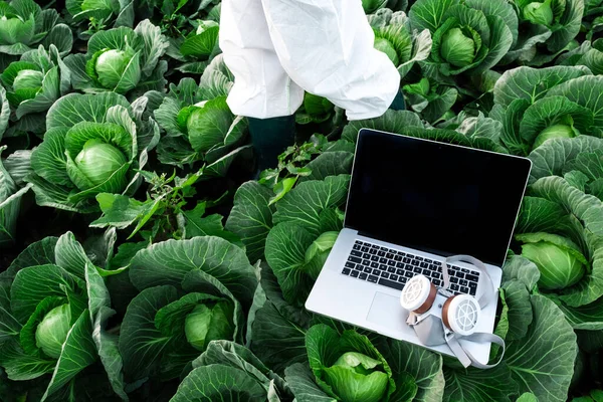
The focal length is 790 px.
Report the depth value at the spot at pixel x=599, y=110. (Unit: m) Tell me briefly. Looks like 1.74 meters.
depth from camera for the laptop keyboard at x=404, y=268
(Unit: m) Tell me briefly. Maybe 1.52 meters.
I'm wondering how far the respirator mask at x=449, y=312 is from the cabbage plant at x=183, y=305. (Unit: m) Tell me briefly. Straight line: 0.49 meters.
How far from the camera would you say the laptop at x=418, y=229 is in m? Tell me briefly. That's 1.55 meters.
